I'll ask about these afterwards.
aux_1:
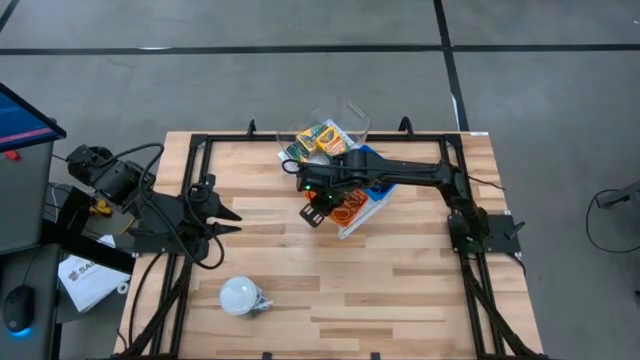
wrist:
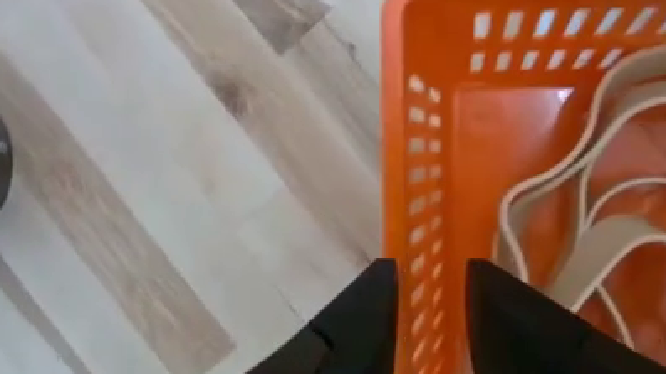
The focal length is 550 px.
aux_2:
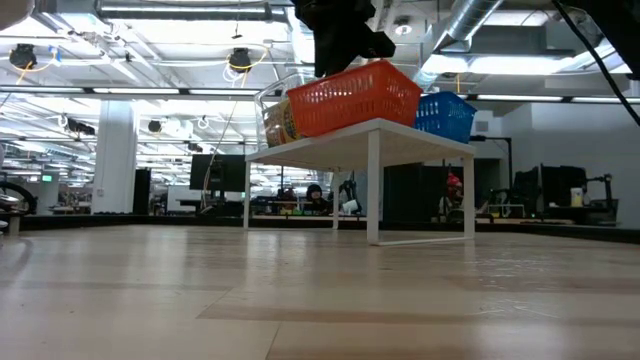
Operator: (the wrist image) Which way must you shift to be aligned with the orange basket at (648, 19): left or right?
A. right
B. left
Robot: A
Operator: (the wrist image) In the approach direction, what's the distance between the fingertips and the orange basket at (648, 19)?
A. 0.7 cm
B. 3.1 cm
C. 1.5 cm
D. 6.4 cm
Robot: B
